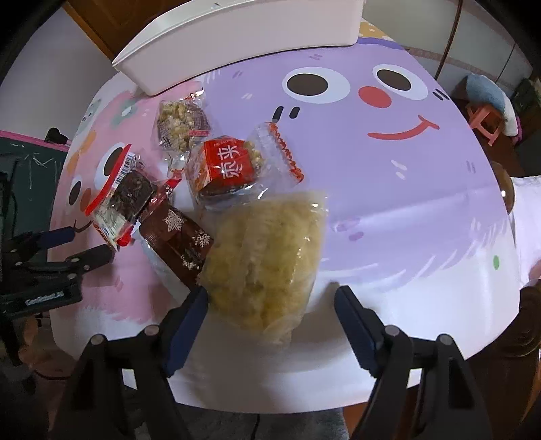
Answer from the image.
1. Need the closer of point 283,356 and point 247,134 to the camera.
point 283,356
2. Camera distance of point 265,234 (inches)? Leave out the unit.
4.4
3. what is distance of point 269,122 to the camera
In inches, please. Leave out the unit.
6.2
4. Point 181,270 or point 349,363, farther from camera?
point 181,270
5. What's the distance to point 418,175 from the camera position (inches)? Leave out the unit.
4.9
